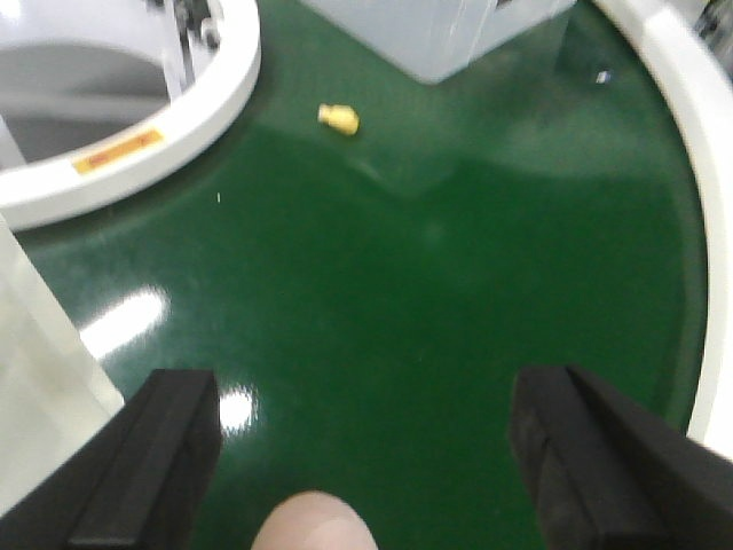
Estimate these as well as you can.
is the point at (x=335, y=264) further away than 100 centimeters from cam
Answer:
Nope.
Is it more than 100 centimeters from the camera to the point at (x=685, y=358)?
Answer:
Nope.
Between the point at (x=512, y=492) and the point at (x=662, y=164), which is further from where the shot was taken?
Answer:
point at (x=662, y=164)
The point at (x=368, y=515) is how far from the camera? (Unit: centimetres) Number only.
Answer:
39.4
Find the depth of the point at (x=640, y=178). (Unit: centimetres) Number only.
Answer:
63.6
